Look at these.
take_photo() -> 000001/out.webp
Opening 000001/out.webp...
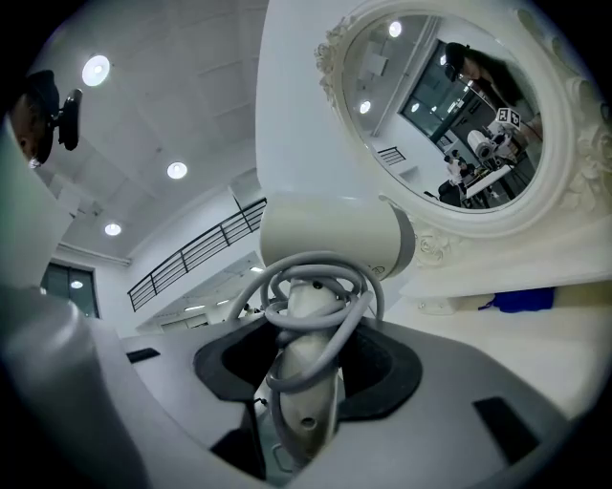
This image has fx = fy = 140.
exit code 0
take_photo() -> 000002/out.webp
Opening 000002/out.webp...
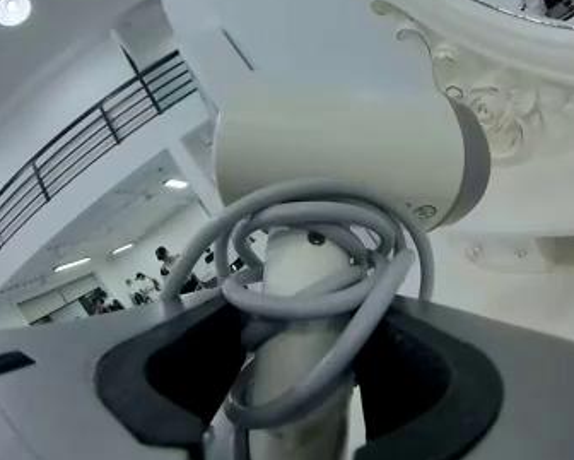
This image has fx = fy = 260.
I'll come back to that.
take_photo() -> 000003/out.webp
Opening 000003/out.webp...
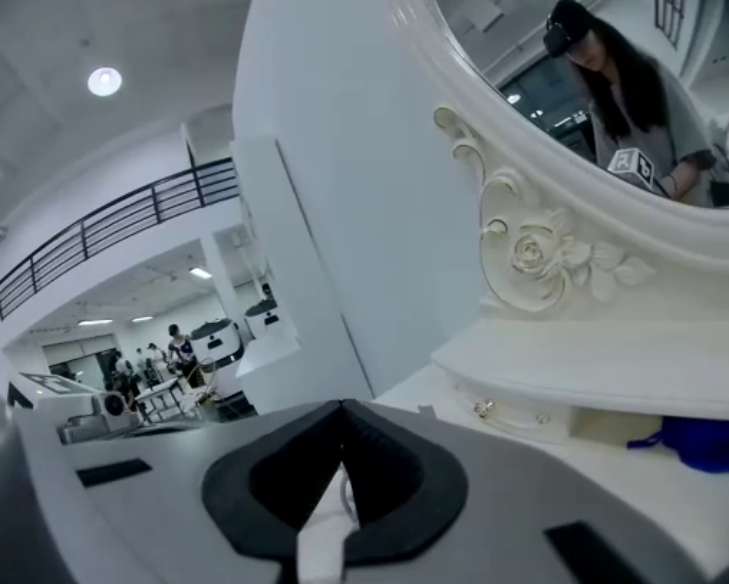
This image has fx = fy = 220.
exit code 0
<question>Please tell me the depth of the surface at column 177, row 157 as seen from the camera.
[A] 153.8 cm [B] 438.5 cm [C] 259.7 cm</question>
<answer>C</answer>
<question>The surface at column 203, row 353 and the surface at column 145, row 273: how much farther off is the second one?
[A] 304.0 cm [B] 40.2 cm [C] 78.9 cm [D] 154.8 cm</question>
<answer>C</answer>
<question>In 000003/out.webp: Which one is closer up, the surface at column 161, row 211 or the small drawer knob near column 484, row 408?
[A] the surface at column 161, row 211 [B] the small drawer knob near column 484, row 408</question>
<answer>B</answer>
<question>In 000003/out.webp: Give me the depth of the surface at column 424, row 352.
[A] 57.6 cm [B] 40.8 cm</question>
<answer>A</answer>
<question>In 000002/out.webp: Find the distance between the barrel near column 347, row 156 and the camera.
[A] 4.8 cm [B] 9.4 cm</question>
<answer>B</answer>
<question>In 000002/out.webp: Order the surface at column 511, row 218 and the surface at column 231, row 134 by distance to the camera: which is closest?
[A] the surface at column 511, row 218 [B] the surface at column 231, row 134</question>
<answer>B</answer>
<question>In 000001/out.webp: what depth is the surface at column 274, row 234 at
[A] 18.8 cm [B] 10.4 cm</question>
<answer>B</answer>
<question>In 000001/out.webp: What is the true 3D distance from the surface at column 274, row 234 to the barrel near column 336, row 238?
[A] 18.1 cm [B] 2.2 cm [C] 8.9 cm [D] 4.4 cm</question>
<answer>D</answer>
